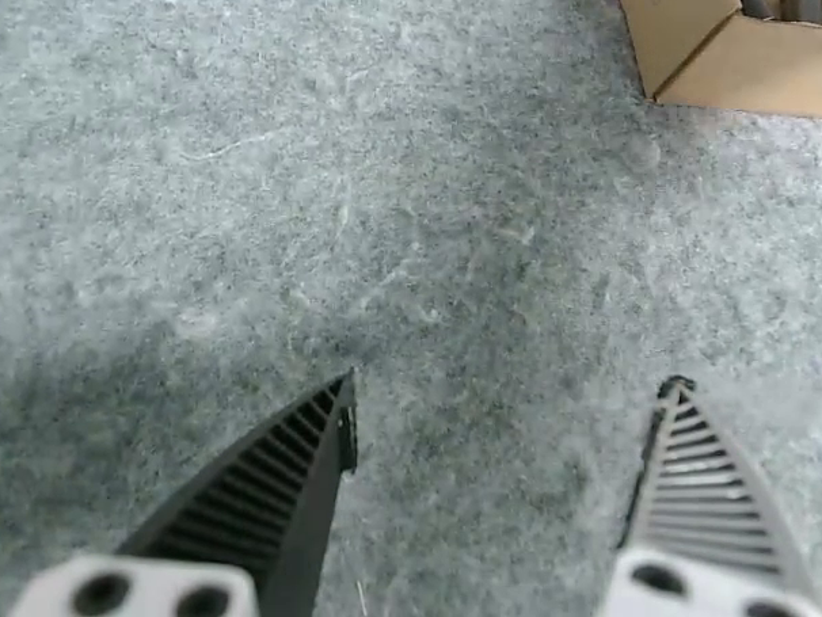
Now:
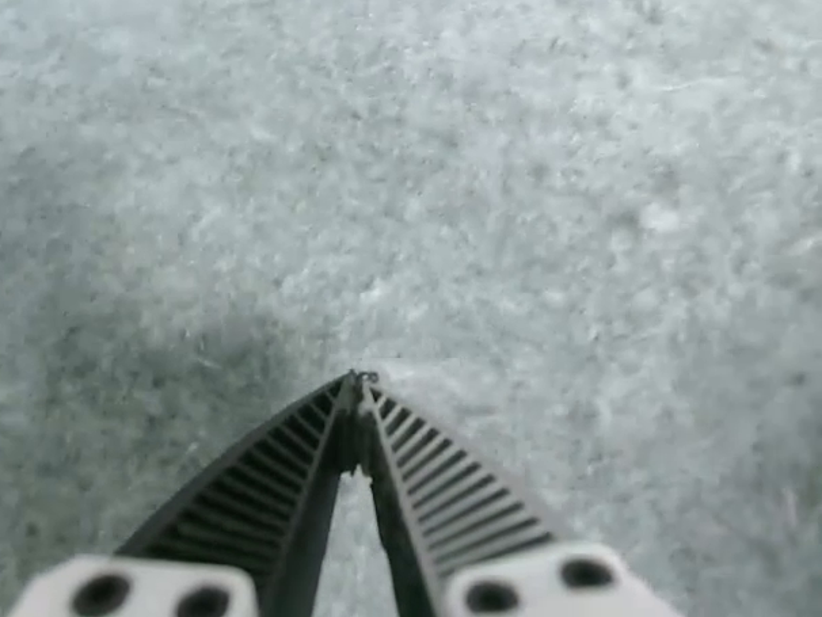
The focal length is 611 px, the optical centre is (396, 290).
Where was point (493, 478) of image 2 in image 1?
on the gripper
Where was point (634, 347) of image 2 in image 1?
hidden
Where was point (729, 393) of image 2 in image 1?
hidden
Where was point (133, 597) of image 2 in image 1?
on the gripper
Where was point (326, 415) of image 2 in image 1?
on the gripper
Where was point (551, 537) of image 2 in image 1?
on the gripper
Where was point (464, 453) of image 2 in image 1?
on the gripper
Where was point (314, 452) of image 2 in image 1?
on the gripper
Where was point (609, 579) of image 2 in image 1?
on the gripper
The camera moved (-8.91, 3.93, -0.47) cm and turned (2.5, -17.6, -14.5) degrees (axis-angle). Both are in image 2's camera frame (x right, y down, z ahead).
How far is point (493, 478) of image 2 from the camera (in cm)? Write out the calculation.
In image 1: it moves with the camera, so can't triangulate
Depth ≈ 9.3 cm
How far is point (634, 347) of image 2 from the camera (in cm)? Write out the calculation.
In image 1: hidden, so can't triangulate
Depth ≈ 17.8 cm
